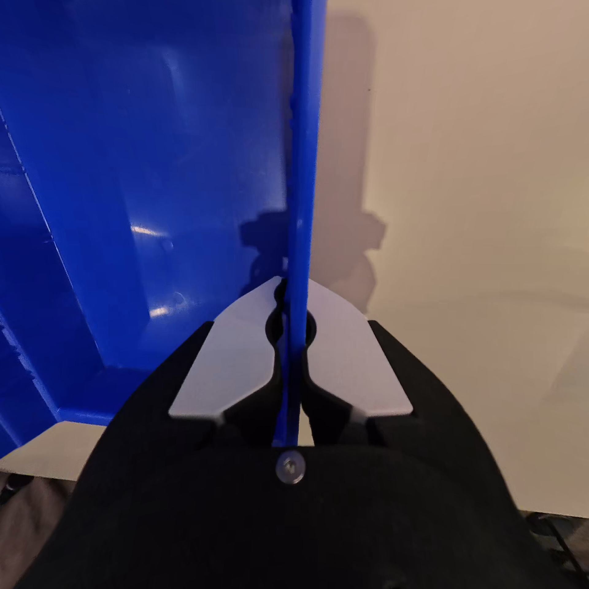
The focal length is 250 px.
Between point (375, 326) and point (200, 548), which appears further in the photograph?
point (375, 326)

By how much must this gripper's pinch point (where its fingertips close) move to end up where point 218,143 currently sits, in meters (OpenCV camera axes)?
(-0.044, -0.084, 0.001)

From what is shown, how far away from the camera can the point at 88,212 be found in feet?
0.573

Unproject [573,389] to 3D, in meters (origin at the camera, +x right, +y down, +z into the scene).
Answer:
(0.230, 0.079, 0.204)

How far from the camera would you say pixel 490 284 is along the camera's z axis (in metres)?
0.172

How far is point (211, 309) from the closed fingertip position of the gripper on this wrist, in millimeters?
86

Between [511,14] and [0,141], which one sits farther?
[0,141]

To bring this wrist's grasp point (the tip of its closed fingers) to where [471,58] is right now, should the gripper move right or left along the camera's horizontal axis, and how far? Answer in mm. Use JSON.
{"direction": "right", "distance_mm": 90}

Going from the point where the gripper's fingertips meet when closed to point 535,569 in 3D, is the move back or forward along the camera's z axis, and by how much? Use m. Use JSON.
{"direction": "back", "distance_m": 0.105}

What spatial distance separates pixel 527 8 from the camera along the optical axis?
0.371 feet

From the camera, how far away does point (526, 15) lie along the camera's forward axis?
0.374 ft

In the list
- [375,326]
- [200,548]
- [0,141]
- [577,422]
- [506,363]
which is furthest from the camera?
[577,422]

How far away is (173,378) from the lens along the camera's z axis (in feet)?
0.241

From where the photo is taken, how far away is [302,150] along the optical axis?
0.229ft

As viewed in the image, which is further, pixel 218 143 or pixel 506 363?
pixel 506 363

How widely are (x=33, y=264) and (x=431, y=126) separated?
0.901ft

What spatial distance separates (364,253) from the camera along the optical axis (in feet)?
0.565

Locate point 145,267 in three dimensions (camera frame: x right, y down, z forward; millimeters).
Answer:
(-114, -21, 189)

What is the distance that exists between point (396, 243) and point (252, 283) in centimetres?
10.6

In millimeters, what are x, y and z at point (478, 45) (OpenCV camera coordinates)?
(90, -121, 120)

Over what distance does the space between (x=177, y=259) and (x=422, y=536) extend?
0.625ft

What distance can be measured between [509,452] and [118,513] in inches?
13.43

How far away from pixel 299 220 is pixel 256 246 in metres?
0.098

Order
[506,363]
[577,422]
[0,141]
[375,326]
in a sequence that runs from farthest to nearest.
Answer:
1. [577,422]
2. [506,363]
3. [0,141]
4. [375,326]

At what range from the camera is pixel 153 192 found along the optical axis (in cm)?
16.4

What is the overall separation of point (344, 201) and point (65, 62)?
0.174 m

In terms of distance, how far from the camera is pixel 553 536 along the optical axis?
1.391m
